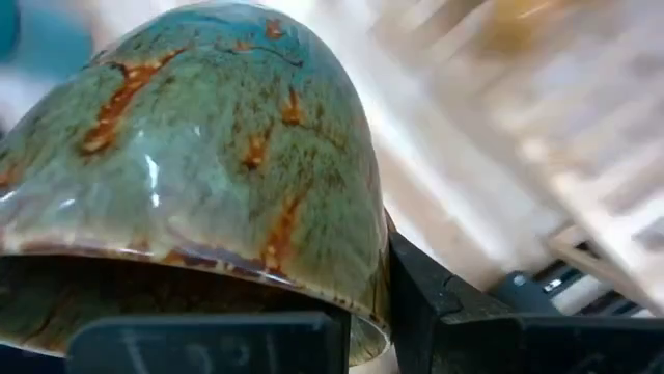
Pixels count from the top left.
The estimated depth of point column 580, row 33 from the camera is 32.1 centimeters.
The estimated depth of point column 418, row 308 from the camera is 6.9 centimeters.
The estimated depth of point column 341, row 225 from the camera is 7.3 centimeters.
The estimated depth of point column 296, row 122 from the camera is 7.7 centimeters.
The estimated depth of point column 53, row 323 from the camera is 10.2 centimeters.
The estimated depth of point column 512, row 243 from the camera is 33.8 centimeters.
